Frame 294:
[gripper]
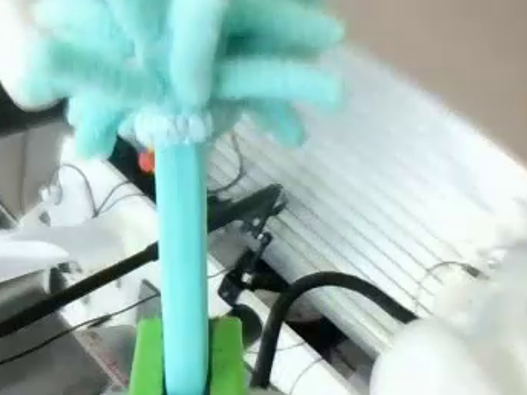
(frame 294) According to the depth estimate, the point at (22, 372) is 2.8 meters from the camera.
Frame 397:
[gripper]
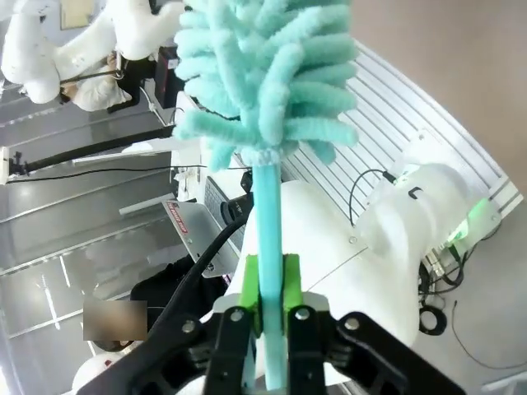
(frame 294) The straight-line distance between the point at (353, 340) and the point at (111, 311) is 0.6 meters.
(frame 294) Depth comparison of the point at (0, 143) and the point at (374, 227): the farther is the point at (0, 143).
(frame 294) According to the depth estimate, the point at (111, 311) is 1.3 meters from the camera.
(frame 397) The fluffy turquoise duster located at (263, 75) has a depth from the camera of 0.1 meters.
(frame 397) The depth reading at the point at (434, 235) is 0.4 meters.
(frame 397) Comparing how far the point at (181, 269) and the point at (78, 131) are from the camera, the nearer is the point at (181, 269).
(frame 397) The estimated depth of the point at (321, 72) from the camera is 0.1 meters.
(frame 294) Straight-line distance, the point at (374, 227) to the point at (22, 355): 2.7 meters.
